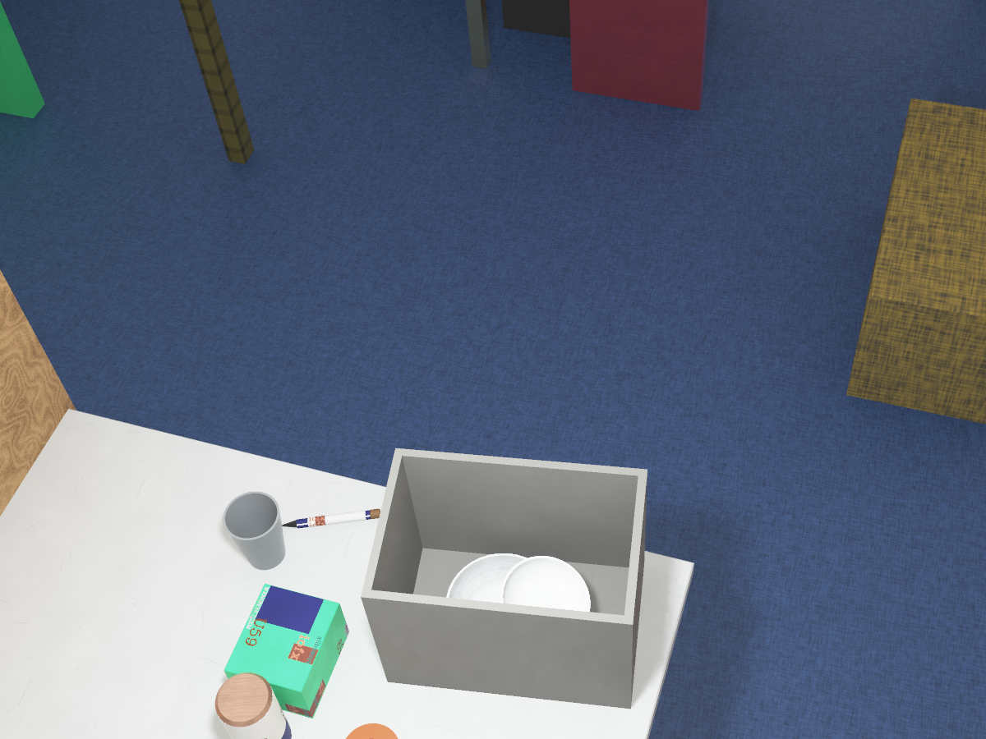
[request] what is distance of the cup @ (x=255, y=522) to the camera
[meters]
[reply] 1.76 metres
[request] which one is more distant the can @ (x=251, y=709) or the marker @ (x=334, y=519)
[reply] the marker
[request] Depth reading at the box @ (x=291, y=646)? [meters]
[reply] 1.60 metres
